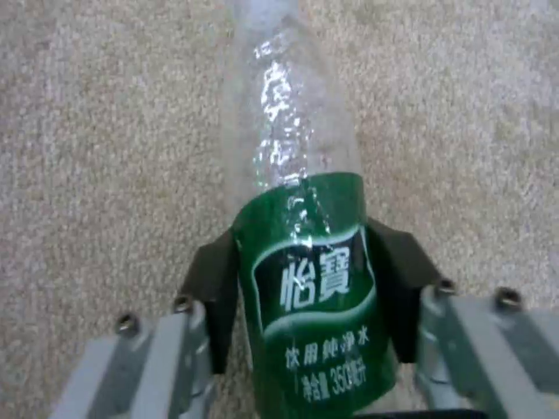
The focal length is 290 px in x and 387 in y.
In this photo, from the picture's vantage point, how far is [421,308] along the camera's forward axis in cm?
8.5

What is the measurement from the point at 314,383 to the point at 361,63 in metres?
0.139

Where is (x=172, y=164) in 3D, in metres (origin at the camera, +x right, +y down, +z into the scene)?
(-0.052, -0.015, 0.141)

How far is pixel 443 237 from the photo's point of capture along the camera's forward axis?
0.160 m

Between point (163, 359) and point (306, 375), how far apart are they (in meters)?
0.047

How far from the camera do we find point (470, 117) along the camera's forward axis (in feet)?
0.590

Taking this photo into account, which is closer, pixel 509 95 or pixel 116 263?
pixel 116 263

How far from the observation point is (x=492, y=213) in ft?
0.554

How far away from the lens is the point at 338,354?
0.095 m

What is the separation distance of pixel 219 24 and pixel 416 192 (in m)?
0.132

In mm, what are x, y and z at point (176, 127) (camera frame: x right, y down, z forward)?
(-52, -30, 145)

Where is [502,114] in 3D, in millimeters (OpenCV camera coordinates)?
(145, -45, 185)

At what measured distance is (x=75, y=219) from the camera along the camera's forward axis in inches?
5.05

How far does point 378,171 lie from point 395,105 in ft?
0.117

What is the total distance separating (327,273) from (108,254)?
3.84 inches

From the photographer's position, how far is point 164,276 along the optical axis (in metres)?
0.131

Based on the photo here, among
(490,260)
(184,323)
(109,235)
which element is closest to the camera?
(184,323)

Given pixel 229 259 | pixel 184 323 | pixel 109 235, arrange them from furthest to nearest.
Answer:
pixel 109 235 > pixel 229 259 > pixel 184 323

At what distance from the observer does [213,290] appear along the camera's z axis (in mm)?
89

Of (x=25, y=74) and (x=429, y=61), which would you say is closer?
(x=25, y=74)

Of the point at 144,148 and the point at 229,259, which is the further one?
the point at 144,148

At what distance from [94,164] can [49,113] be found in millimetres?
29

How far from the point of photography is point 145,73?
147 mm
